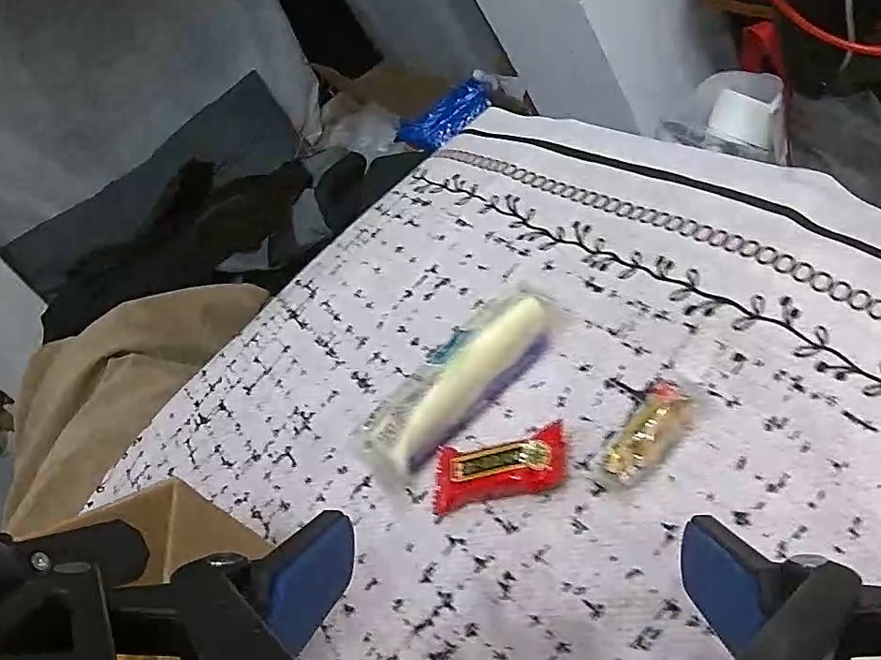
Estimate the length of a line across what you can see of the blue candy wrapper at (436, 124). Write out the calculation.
Actual span ~ 16.6 cm
Edge pixels: (408, 143), (487, 92)
Apparent span = sqrt((487 - 408)**2 + (143 - 92)**2) = 94 px
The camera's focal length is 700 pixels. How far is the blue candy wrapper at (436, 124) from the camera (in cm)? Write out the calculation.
Depth = focal length * actual span / apparent span = 700 * 16.6 / 94 = 123.6 cm
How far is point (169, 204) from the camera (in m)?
1.61
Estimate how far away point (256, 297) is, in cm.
99.7
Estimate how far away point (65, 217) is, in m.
1.62
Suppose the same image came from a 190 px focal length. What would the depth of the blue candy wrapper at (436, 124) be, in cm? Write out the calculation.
Depth = focal length * actual span / apparent span = 190 * 16.6 / 94 = 33.6 cm
